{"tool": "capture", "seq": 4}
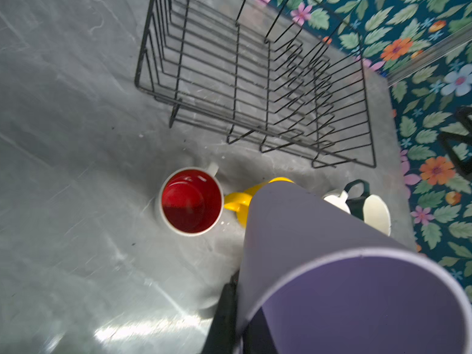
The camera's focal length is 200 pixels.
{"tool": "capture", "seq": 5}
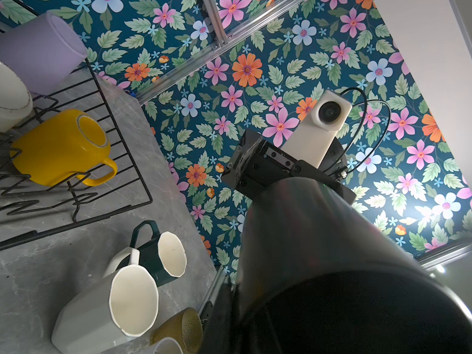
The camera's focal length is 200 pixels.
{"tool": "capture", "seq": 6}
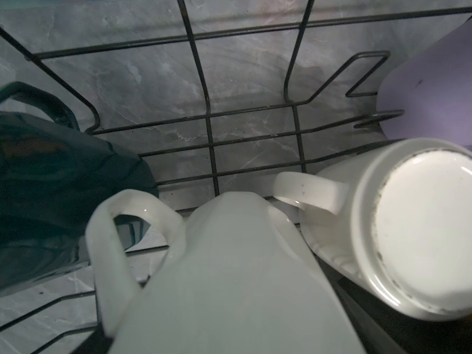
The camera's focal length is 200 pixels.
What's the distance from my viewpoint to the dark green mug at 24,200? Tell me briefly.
74 millimetres or so.
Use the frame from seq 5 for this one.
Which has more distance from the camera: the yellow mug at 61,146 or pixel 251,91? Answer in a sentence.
Pixel 251,91 is farther.
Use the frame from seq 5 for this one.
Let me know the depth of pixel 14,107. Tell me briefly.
Around 242 millimetres.
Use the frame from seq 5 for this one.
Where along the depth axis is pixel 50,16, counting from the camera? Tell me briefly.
Depth: 296 millimetres.
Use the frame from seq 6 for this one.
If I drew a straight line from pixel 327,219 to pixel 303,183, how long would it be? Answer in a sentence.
My estimate is 25 millimetres.
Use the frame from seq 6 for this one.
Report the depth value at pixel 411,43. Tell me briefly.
Around 215 millimetres.
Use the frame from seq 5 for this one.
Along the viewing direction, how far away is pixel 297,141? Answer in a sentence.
I'd say 245 millimetres.
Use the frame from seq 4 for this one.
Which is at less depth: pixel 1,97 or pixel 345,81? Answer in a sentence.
Pixel 1,97 is the nearer one.
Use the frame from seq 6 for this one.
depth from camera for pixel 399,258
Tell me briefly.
Somewhere near 88 millimetres.
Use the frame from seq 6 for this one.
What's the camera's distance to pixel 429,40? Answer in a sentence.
The depth is 216 millimetres.
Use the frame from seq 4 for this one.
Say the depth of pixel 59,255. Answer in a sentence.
I'd say 258 millimetres.
